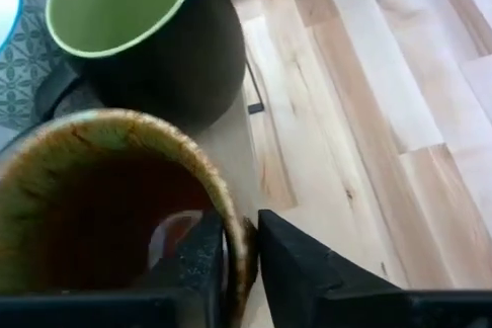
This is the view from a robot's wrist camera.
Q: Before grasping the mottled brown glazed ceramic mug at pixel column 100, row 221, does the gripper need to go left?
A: yep
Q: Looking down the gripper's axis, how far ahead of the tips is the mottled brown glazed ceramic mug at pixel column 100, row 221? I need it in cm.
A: 5
